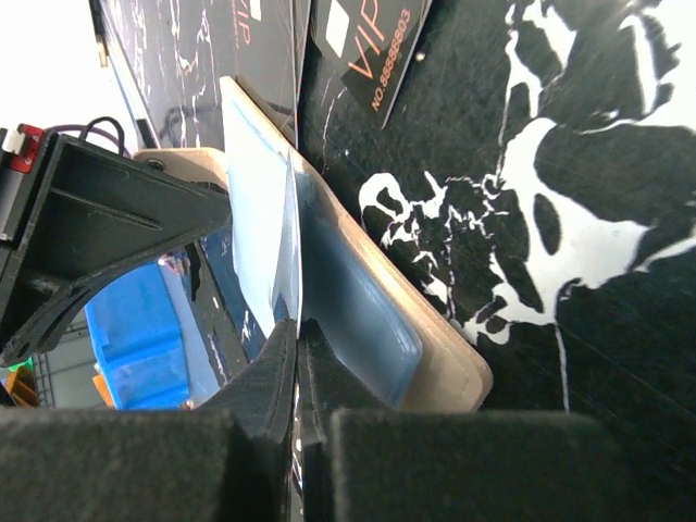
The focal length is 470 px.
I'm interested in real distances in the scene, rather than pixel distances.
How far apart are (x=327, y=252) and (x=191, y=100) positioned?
17.6cm

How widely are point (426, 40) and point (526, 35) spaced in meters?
0.024

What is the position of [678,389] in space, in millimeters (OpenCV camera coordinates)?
(46, 18, 70)

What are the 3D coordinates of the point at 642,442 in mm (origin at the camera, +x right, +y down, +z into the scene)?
(45, 28, 76)

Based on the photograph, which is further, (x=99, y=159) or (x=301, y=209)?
(x=99, y=159)

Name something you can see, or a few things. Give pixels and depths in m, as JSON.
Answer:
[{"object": "thin pale-blue sheet", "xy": [261, 208], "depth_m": 0.175}, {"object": "holder", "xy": [451, 371], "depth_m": 0.106}]

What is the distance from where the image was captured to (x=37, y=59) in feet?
1.897

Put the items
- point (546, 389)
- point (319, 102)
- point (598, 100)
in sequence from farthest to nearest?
1. point (319, 102)
2. point (546, 389)
3. point (598, 100)

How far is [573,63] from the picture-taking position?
70mm

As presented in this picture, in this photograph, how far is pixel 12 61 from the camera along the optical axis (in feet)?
1.848

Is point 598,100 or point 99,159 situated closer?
point 598,100

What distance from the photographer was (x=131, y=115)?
536 millimetres

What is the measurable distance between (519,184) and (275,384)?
57mm

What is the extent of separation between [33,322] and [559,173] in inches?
7.85

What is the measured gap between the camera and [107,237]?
20.1cm

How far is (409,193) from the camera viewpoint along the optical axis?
0.111 metres

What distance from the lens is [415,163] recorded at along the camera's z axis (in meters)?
0.107

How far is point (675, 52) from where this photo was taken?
60mm
